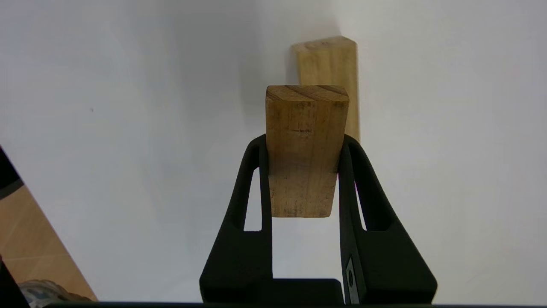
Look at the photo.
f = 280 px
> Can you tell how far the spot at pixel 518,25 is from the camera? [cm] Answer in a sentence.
As far as I can tell, the spot at pixel 518,25 is 25.1 centimeters from the camera.
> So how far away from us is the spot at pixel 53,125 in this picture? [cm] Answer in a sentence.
The distance between the lens and the spot at pixel 53,125 is 24.5 centimeters.
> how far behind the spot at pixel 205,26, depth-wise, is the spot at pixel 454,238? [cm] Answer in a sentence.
How much farther the spot at pixel 454,238 is than the spot at pixel 205,26 from the camera: 13.5 centimeters.
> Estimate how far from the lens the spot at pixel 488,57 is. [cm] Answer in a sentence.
In this image, the depth of the spot at pixel 488,57 is roughly 26.1 centimeters.
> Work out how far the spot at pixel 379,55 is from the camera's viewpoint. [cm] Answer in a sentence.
The distance from the camera to the spot at pixel 379,55 is 25.0 centimeters.
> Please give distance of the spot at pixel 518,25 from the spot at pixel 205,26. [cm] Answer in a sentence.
A string stretched from the spot at pixel 518,25 to the spot at pixel 205,26 would measure 28.1 centimeters.
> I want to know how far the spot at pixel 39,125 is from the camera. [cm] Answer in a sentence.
The spot at pixel 39,125 has a depth from the camera of 24.4 centimeters.
